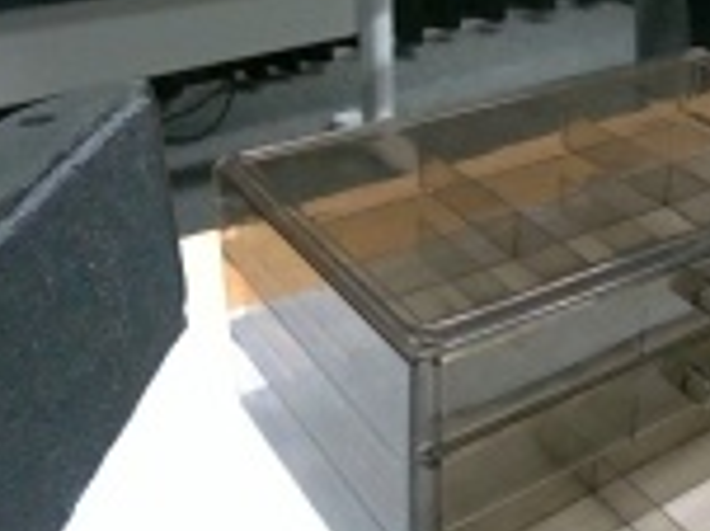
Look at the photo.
| measured depth of the spot at (590, 448) (inches) | 12 |
| the spot at (359, 129) range from camera (inches) | 15 |
| the cabinet seen at (575, 288) camera distance (inches) | 11 |
